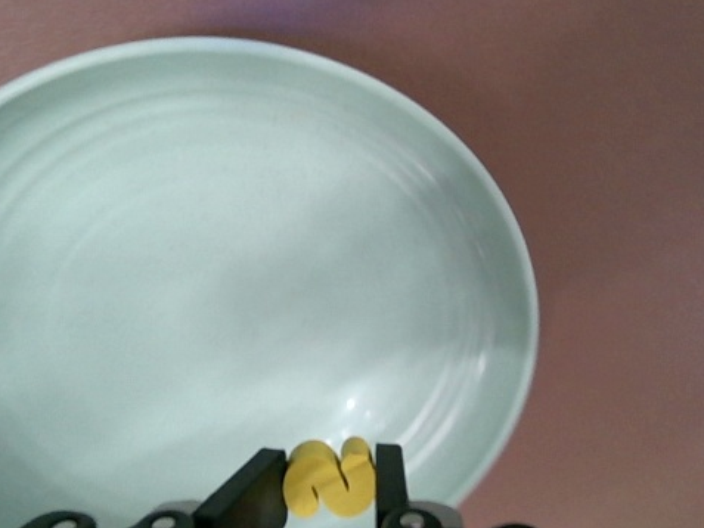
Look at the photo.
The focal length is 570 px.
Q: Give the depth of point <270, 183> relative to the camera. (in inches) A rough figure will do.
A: 7 in
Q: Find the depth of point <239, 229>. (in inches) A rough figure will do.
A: 7 in
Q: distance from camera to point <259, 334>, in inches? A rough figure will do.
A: 8 in
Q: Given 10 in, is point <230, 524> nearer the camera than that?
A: yes
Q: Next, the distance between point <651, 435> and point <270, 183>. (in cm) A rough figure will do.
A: 20 cm
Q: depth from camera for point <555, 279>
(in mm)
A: 209 mm
